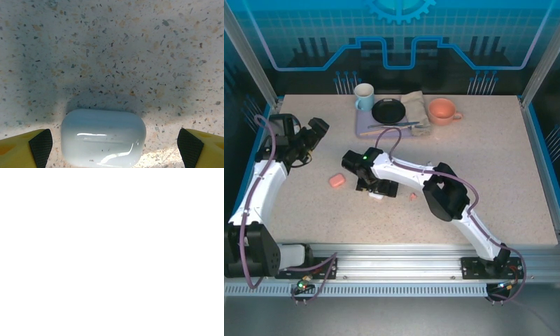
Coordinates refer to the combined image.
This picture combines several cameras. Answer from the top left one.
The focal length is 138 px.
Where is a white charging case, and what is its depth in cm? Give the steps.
Pixel: (103, 137)
Opposite edges: (61, 136), (144, 141)
Size in the image = √((144 − 61)² + (141 − 136)²) = 83 px
True size ≈ 5.8 cm
Depth = focal length × true size ÷ size in the image = 138 × 5.8 ÷ 83 = 9.6 cm
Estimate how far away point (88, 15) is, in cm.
8.6
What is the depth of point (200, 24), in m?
0.089
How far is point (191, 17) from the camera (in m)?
0.087
